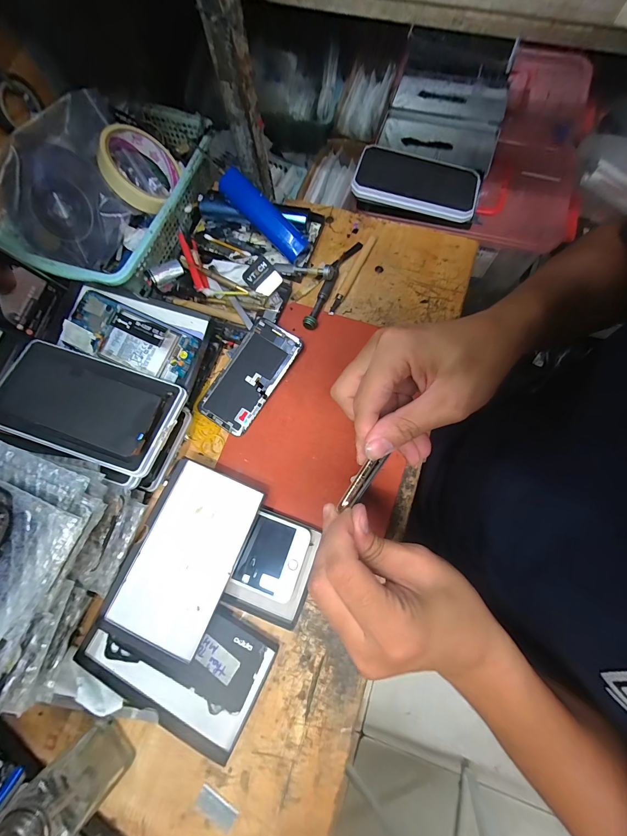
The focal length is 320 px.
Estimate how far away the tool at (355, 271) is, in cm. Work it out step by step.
Edges: (375, 236), (329, 314)
Actual size across the view ~ 12.1 cm
Size in the image = sqrt((375 - 329)**2 + (314 - 236)**2) = 91 px
Distance from the camera = focal length * actual size / size in the image = 320 * 12.1 / 91 = 42.5 cm
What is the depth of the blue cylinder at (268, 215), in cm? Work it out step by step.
Edges: (223, 174), (302, 254)
Actual size across the view ~ 14.3 cm
Size in the image = sqrt((302 - 223)**2 + (254 - 174)**2) = 112 px
Distance from the camera = focal length * actual size / size in the image = 320 * 14.3 / 112 = 40.9 cm
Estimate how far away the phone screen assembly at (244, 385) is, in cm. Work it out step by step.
Edges: (282, 328), (216, 424)
Actual size across the view ~ 14.3 cm
Size in the image = sqrt((282 - 216)**2 + (424 - 328)**2) = 116 px
Distance from the camera = focal length * actual size / size in the image = 320 * 14.3 / 116 = 39.4 cm
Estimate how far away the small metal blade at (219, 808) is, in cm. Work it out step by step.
Edges: (198, 794), (233, 824)
Actual size across the view ~ 4.3 cm
Size in the image = sqrt((233 - 198)**2 + (824 - 794)**2) = 46 px
Distance from the camera = focal length * actual size / size in the image = 320 * 4.3 / 46 = 29.9 cm
